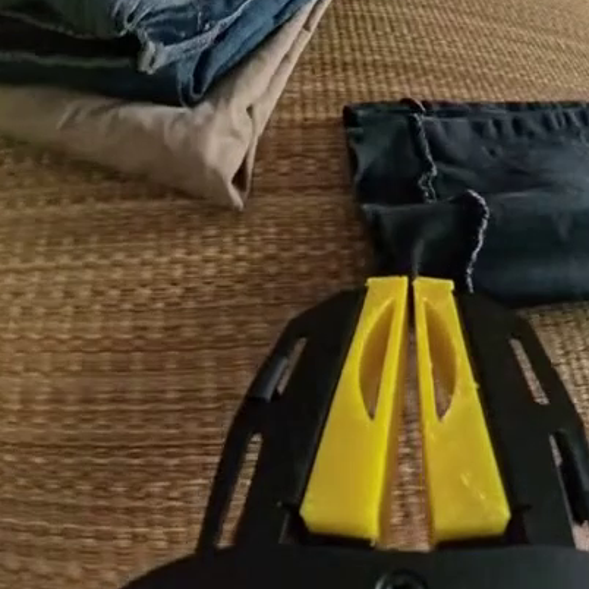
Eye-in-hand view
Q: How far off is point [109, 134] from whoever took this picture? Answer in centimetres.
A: 19.9 cm
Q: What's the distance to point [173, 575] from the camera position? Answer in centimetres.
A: 5.5 cm
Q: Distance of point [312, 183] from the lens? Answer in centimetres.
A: 22.5 cm
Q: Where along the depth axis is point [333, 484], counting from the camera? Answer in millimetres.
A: 69 mm
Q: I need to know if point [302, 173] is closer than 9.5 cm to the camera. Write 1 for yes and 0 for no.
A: 0
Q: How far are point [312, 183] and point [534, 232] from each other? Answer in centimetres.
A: 12.6 cm
